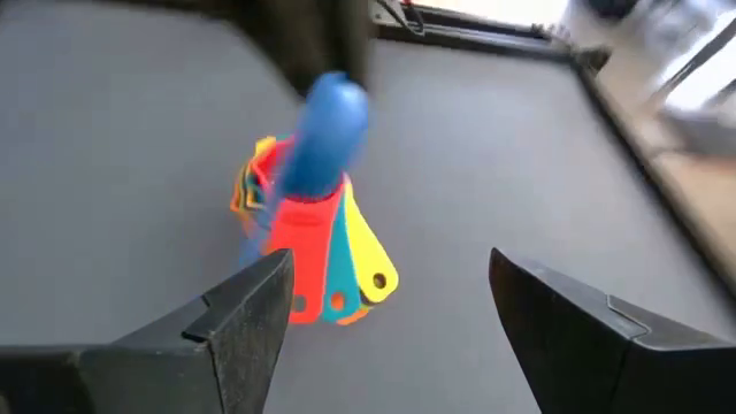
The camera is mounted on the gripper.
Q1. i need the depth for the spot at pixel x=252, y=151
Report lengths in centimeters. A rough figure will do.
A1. 37

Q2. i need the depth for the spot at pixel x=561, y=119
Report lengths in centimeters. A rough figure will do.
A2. 53

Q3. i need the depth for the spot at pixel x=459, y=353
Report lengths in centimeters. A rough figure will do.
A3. 30

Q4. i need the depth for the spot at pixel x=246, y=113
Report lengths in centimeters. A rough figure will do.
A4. 40

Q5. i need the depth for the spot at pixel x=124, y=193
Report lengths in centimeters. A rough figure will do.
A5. 32

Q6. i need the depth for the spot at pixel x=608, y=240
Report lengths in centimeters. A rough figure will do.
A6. 41

